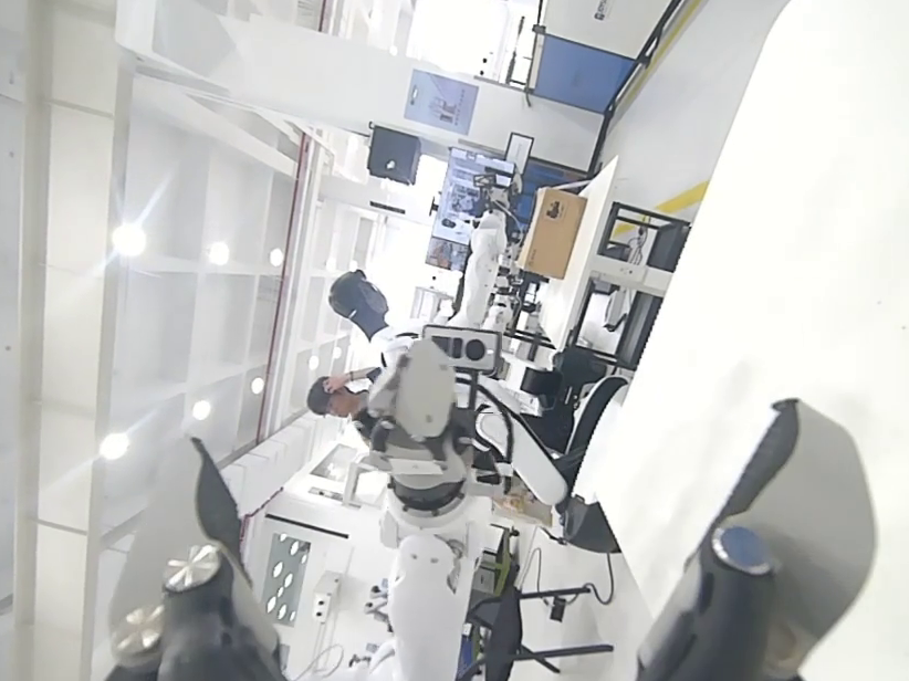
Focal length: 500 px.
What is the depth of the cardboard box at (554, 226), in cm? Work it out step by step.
Real size: about 30.2 cm
Endpoints: (542, 276), (563, 191)
Apparent size = sqrt((563 - 542)^2 + (276 - 191)^2) = 88 px
Distance = focal length * real size / apparent size = 500 * 30.2 / 88 = 171.6 cm
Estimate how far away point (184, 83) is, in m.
3.54
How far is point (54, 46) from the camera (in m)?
2.96
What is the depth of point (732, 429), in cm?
39.9
